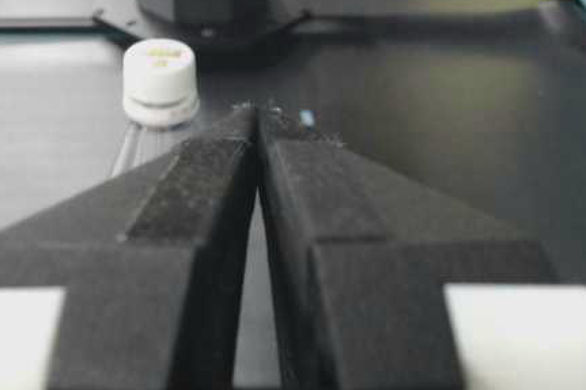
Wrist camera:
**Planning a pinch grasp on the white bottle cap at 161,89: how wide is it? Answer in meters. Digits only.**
0.031

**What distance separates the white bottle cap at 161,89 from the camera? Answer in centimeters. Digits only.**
36.9

